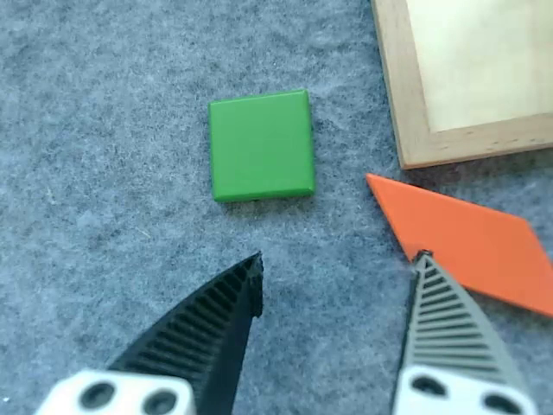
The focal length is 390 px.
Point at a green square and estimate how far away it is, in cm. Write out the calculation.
Pixel: (261, 146)
Opposite edges: (256, 95), (265, 198)
Span in pixels = sqrt((265 - 256)^2 + (198 - 95)^2) = 103 px
Actual span: about 3.5 cm
Depth = focal length * actual span / span in pixels = 390 * 3.5 / 103 = 13.3 cm
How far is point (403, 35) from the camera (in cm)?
12.8
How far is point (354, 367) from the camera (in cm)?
12.7
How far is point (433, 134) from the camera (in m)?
0.12
